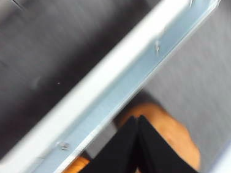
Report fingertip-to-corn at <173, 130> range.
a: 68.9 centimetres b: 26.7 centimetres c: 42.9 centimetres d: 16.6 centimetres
d
